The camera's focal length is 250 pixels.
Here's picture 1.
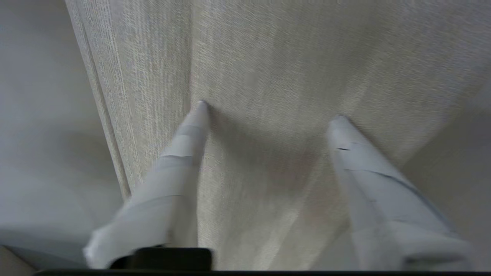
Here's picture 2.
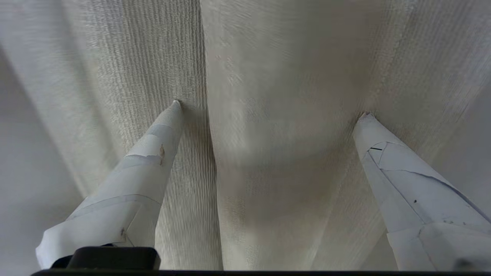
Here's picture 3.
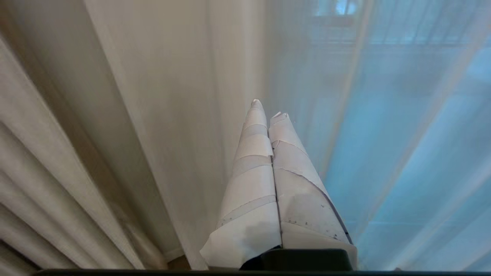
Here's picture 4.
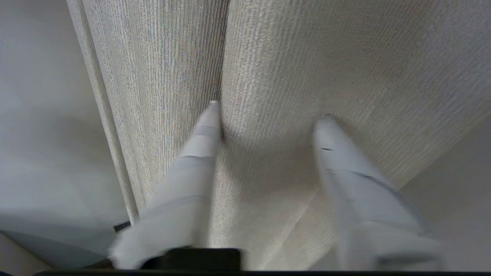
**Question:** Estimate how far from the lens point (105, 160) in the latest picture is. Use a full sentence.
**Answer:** The distance from the camera to point (105, 160) in the latest picture is 63.1 centimeters.

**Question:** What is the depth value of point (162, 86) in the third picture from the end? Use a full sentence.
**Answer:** The estimated depth of point (162, 86) in the third picture from the end from the camera is 18.1 centimeters.

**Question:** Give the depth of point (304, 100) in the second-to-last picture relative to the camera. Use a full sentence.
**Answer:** Relative to the camera, point (304, 100) in the second-to-last picture sits at a depth of 51.4 centimeters.

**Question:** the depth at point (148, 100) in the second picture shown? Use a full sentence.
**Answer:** Seen from the camera, point (148, 100) in the second picture shown lies at a depth of 18.6 centimeters.

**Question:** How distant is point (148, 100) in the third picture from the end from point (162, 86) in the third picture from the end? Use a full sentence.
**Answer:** The straight-line distance between point (162, 86) in the third picture from the end and point (148, 100) in the third picture from the end is 1.5 centimeters.

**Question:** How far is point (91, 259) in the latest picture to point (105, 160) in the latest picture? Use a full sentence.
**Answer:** The straight-line distance between point (91, 259) in the latest picture and point (105, 160) in the latest picture is 64.3 centimeters.

